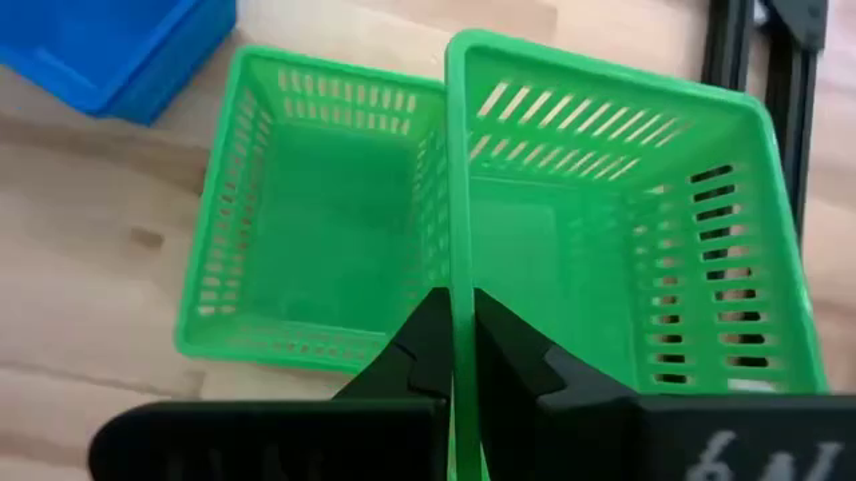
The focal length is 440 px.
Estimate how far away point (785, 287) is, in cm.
14.0
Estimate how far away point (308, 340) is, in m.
0.230
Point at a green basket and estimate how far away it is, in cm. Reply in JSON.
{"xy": [318, 255], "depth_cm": 25.9}
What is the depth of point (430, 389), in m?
0.061
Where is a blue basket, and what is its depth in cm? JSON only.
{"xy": [111, 52], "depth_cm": 26.2}
